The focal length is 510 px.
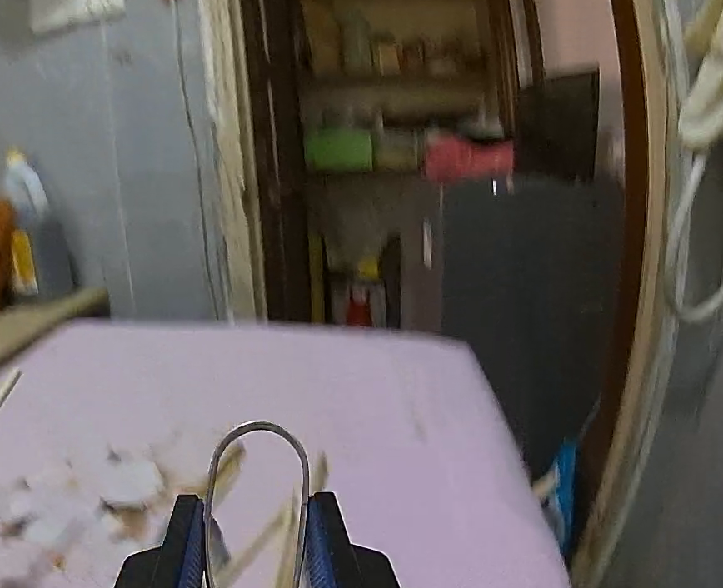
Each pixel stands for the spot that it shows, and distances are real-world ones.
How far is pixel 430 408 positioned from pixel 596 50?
1.25 metres

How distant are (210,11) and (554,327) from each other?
0.98 meters

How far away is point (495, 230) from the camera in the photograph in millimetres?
1121

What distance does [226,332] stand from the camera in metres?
0.53

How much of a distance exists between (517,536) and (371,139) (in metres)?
1.76

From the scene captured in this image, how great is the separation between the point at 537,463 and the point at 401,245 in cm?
75.2

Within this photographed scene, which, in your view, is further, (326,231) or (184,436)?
(326,231)

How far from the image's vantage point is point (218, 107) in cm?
72.1

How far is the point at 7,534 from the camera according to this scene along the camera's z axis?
215 millimetres

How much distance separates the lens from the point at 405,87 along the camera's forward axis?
1.91m

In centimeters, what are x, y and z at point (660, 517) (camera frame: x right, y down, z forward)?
(62.9, 39.9, 83.1)

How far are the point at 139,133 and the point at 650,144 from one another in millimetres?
831

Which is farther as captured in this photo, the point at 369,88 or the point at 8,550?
the point at 369,88

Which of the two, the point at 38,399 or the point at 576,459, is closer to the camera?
the point at 38,399

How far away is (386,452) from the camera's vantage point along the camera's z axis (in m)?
0.32

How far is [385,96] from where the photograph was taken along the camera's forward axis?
1921 mm

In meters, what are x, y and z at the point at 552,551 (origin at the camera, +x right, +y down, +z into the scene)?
(0.105, 0.125, 0.228)

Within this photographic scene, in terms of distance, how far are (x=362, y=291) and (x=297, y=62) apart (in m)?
0.92

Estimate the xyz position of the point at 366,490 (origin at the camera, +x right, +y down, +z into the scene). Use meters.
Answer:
(0.006, 0.113, 0.282)

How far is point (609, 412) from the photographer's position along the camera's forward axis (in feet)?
3.04

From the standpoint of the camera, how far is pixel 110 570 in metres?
0.21

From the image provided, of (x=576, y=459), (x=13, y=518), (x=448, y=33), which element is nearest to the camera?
(x=13, y=518)

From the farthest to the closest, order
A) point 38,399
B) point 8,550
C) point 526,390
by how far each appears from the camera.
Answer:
point 526,390 > point 38,399 > point 8,550
